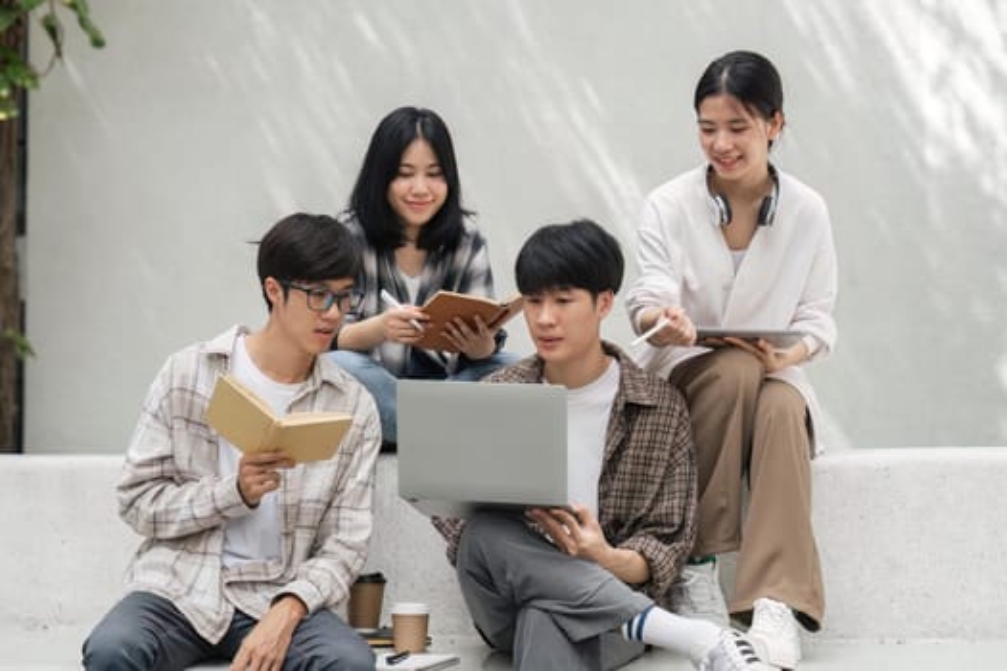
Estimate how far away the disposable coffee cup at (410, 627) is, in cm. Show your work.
Opposite edges: (410, 602), (410, 653)
Actual size ≈ 11.0 cm
Size in pixels = 653 - 602 = 51 px
Focal length ≈ 1860 px
Distance = focal length · actual size / size in pixels = 1860 · 11.0 / 51 = 401.2 cm
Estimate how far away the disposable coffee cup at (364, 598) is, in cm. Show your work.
Opposite edges: (371, 572), (362, 631)
Actual size ≈ 13.9 cm
Size in pixels = √((371 - 362)² + (631 - 572)²) = 60 px
Distance = focal length · actual size / size in pixels = 1860 · 13.9 / 60 = 430.9 cm
